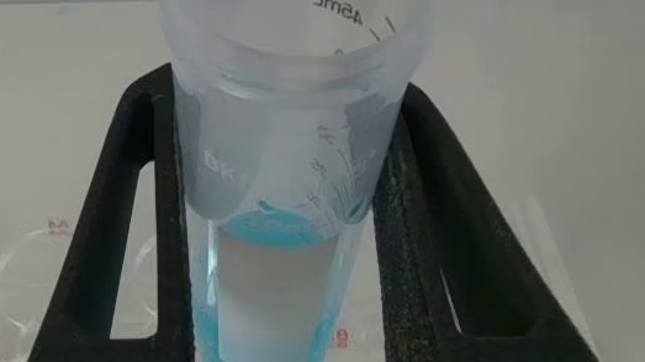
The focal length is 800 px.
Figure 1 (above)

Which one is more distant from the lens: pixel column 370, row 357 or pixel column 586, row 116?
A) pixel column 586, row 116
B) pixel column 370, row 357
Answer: A) pixel column 586, row 116
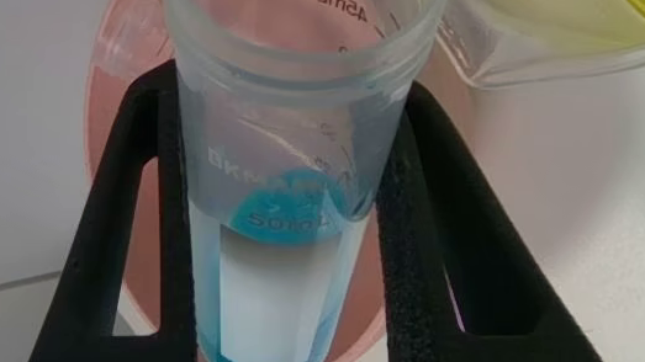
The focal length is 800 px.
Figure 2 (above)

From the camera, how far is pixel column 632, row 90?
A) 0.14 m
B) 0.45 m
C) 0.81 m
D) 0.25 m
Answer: D) 0.25 m
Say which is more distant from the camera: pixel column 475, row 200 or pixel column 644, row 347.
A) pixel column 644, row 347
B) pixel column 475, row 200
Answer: A) pixel column 644, row 347
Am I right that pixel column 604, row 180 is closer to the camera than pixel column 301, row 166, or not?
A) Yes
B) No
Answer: B) No
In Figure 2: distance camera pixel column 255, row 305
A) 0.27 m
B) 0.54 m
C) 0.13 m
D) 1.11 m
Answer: C) 0.13 m
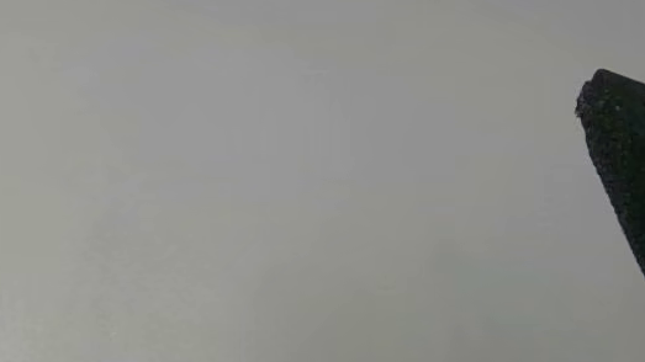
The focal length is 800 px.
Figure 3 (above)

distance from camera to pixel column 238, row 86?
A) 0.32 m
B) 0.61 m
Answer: A) 0.32 m
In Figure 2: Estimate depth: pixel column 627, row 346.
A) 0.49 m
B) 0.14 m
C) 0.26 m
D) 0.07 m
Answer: C) 0.26 m
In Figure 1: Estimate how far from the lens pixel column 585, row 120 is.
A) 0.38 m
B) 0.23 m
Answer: A) 0.38 m
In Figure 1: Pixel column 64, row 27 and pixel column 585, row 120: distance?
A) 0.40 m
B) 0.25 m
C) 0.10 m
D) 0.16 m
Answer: B) 0.25 m
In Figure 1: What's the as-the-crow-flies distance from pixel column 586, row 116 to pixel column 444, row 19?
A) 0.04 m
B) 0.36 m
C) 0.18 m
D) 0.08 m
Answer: D) 0.08 m
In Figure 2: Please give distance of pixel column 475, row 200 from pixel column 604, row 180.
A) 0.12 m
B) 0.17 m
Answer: B) 0.17 m
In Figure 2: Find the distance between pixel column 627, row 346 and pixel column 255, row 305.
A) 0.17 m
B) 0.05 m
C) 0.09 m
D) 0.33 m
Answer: A) 0.17 m
